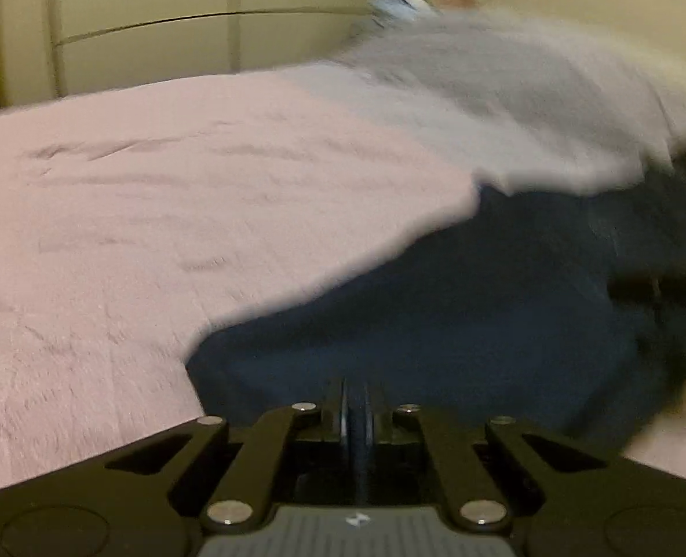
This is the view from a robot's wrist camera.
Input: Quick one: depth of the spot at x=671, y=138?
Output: 0.665 m
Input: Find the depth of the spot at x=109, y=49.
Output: 1.629 m
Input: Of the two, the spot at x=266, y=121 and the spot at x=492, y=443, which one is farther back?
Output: the spot at x=266, y=121
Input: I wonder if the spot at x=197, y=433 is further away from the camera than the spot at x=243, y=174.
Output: no
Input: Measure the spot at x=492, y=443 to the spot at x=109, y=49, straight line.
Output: 2.233 m
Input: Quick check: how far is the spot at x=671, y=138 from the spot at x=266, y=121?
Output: 0.795 m
